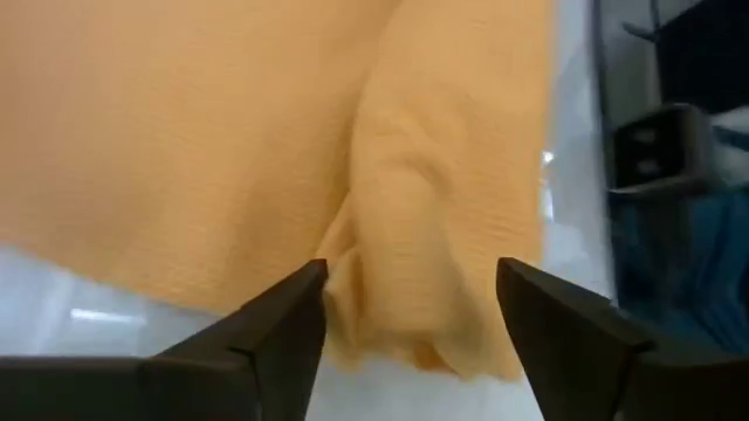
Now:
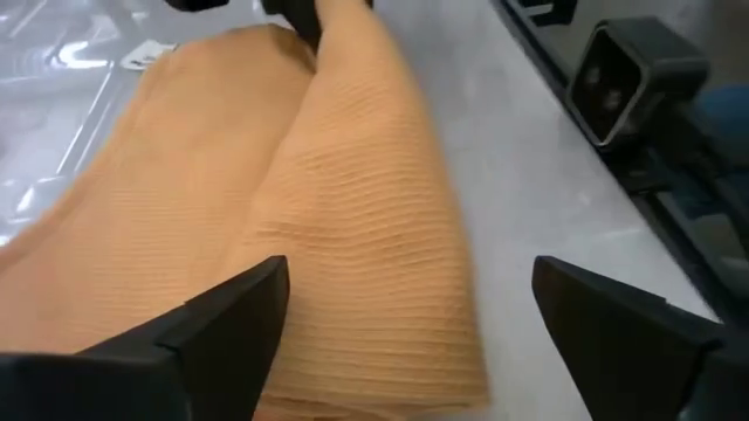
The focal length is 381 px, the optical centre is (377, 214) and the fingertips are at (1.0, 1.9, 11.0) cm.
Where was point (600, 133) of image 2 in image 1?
[620, 182]
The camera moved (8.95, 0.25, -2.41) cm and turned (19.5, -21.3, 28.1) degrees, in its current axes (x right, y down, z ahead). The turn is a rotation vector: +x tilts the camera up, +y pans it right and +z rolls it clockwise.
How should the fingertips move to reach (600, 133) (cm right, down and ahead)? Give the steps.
Match in image 1: (620, 182)
Lens distortion: small
With the camera's turn undone = (620, 182) rotated by (-19.5, 21.3, -28.1) degrees = (843, 127)
Shift in x = 843 − 600 = 243 px
Pixels from centre = 843 − 377 = 466 px
Depth = (focal length × move right − pixels from centre × move ahead) ÷ shift = (381 × 8.95 − 466 × (-2.41)) ÷ 243 = (3409.95 − (-1123.06)) ÷ 243 = 4533.01 ÷ 243 = 18.7 cm
Right of the camera = (x − centre x) × depth ÷ focal length = (600 − 377) × 18.7 ÷ 381 = 10.9 cm
Down from the camera = (y − centre y) × depth ÷ focal length = (133 − 214) × 18.7 ÷ 381 = -4.0 cm
Offset = (right, down, depth) − fingertips = (10.9, -4.0, 18.7) − (1.0, 1.9, 11.0) = (9.9, -5.9, 7.7) cm
Is that point where the fingertips would close? no
